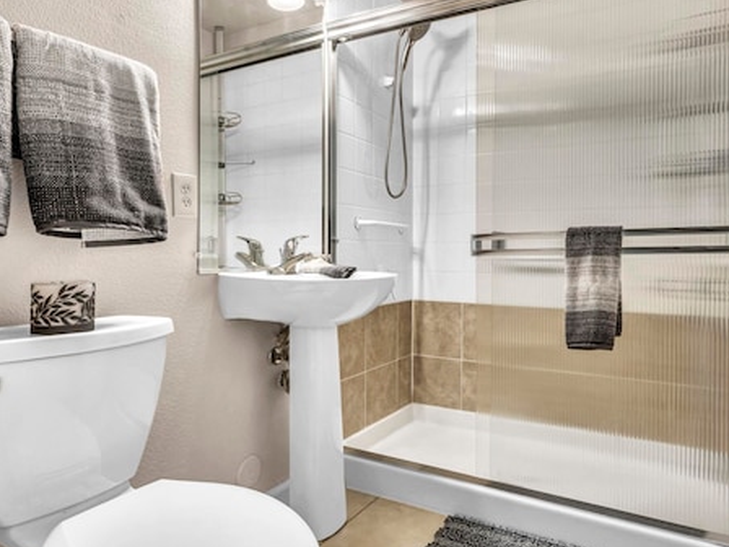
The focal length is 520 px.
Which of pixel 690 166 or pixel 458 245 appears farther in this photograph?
pixel 458 245

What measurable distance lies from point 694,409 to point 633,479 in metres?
0.28

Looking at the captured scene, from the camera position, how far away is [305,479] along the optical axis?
161 cm

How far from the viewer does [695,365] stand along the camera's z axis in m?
1.35

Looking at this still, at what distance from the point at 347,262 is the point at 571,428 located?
1016 mm

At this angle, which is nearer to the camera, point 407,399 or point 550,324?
point 550,324

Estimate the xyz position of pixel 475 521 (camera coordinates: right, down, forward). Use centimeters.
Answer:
(37, 81, 169)

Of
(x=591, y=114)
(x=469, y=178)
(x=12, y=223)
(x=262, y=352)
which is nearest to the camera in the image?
(x=12, y=223)

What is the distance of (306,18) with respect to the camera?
1910 millimetres

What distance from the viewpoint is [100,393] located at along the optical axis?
3.55 ft

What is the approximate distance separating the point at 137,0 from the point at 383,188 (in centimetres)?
121

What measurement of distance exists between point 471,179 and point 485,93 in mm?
609

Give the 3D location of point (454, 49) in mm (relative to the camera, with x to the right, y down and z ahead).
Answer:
(408, -1000, 2263)

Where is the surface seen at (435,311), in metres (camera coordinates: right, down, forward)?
(0.34, 0.18, 2.46)

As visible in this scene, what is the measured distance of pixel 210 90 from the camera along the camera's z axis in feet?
5.11

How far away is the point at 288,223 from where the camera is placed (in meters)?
1.89

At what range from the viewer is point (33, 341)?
0.99m

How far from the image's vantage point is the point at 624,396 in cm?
149

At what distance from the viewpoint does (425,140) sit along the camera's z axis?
2.48 meters

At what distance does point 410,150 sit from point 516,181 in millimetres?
966

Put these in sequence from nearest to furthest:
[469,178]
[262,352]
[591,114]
1. [591,114]
2. [262,352]
3. [469,178]

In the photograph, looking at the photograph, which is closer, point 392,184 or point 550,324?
point 550,324

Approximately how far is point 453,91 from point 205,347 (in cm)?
156
